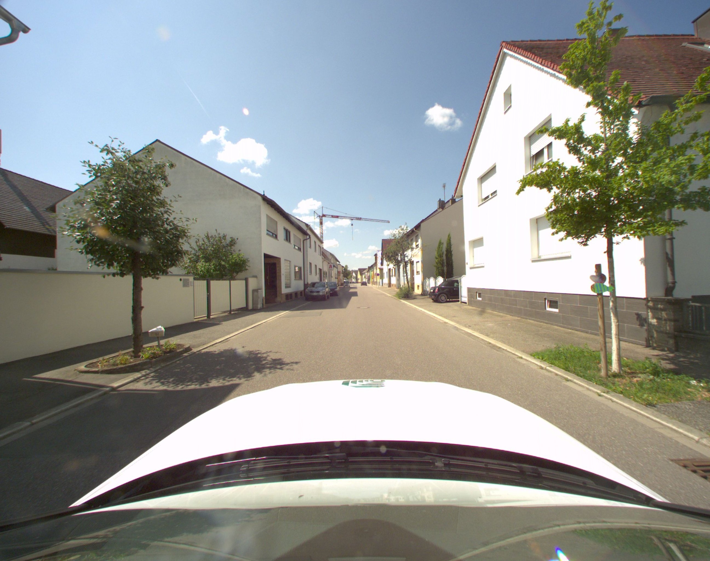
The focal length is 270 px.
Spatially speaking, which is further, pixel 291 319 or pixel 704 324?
pixel 291 319

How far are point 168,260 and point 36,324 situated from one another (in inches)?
111

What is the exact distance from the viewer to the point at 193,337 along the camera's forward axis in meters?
7.45

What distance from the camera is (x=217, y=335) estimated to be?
796 centimetres

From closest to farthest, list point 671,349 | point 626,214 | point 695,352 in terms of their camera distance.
point 626,214 < point 695,352 < point 671,349

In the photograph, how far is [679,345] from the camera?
15.8 feet

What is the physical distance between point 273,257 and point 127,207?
13648 mm

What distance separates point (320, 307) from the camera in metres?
15.8

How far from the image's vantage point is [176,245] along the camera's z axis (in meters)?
6.06

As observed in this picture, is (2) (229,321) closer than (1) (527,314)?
No

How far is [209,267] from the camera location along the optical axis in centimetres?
1425

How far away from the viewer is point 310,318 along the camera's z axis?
36.1 feet

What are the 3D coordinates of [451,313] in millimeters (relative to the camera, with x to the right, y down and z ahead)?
(3940, 1468, 11502)

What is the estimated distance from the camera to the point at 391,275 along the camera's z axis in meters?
47.8

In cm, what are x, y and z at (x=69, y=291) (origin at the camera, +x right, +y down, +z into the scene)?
(-673, 28, 616)

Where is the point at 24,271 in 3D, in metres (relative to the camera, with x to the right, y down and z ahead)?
(-6.67, -0.15, 5.28)

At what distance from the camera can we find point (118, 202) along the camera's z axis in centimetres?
502

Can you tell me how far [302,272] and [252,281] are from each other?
37.6ft

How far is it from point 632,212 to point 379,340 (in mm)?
5060

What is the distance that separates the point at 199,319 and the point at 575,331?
12758 millimetres

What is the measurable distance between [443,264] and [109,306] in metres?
21.3

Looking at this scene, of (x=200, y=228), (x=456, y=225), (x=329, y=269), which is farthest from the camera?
(x=329, y=269)

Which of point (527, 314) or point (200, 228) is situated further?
point (200, 228)
